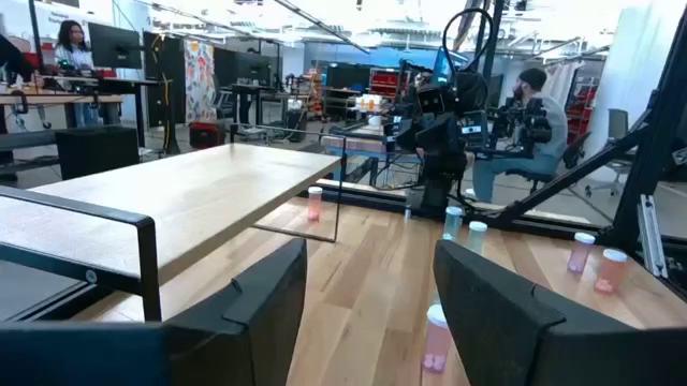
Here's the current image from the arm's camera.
How far does the pink bottle located at (612, 267) sit from the white cap located at (583, 237)?
Measured in 3D, the distance from the white cap located at (583, 237) to the pink bottle located at (612, 267) is 6.9 cm.
Give me a length estimate for the pink bottle located at (612, 267).
From one end to the other, the pink bottle located at (612, 267) is roughly 6.5 cm.
